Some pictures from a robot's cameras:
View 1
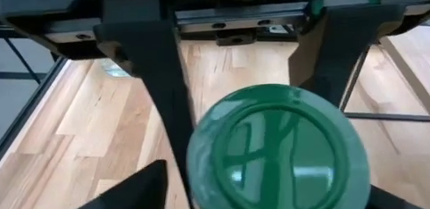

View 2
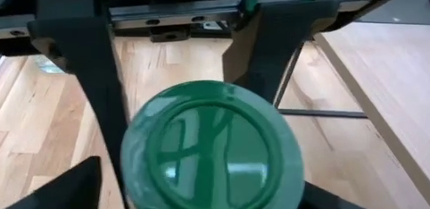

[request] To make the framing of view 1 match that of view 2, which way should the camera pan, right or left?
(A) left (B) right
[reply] B
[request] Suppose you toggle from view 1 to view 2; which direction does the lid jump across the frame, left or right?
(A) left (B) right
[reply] A
